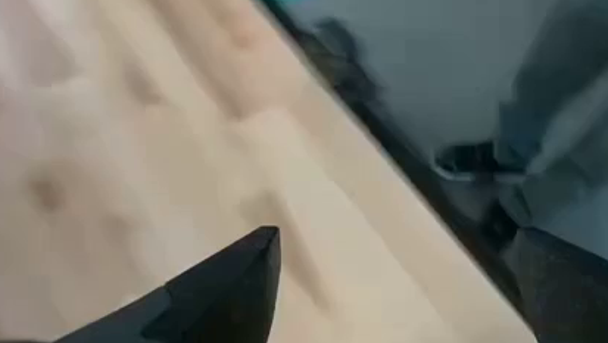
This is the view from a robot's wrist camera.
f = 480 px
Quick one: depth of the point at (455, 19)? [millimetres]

Roughly 1667 mm

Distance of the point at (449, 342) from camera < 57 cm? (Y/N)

Y

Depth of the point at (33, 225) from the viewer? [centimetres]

Roughly 39.2 cm

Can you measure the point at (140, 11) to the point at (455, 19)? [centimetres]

Roughly 141.8 cm

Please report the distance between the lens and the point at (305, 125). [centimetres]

Roughly 44.3 cm

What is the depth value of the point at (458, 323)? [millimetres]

Roughly 361 mm

